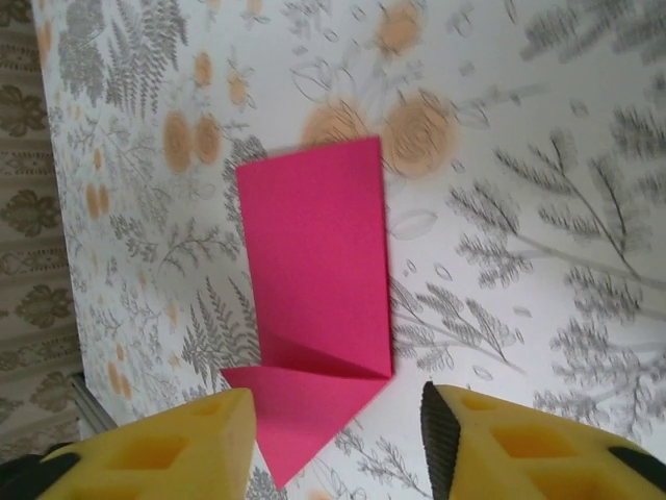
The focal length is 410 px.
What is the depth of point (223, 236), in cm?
24.6
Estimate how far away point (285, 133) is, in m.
0.192
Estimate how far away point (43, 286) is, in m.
0.601
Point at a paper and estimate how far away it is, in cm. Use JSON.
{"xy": [312, 260], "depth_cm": 19.2}
